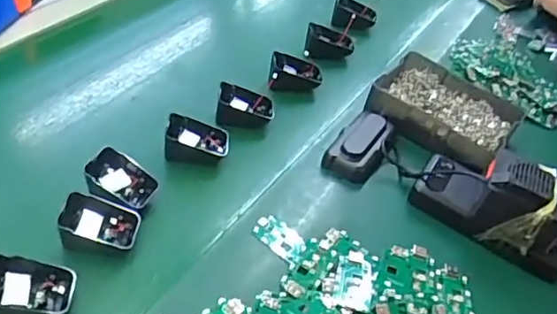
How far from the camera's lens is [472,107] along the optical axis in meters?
0.709

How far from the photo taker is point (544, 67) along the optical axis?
0.877m

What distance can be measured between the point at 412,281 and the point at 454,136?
0.641ft

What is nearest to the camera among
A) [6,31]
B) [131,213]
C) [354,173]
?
[131,213]

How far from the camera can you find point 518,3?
1.013 metres

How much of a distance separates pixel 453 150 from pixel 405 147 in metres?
0.053

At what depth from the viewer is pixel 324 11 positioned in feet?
4.023

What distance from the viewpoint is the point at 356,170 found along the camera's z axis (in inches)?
23.84

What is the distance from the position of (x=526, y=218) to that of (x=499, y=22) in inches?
20.75

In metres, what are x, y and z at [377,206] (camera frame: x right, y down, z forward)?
(0.102, 0.051, 0.602)

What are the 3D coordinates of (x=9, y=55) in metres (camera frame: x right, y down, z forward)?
(-0.384, -0.144, 0.754)

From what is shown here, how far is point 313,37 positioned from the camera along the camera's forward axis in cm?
76.5

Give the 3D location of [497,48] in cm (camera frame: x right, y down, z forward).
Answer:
(33.8, -17.0, 88.6)

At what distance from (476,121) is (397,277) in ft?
0.828

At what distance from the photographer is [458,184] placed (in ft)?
1.911

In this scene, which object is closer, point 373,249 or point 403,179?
point 373,249

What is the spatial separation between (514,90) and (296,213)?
1.348 ft

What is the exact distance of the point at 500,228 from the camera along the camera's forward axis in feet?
1.853

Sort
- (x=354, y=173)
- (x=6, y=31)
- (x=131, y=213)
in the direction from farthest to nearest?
(x=6, y=31)
(x=354, y=173)
(x=131, y=213)

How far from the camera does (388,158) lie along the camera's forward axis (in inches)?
25.20

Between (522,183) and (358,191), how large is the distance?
0.514ft

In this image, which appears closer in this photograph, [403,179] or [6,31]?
[403,179]
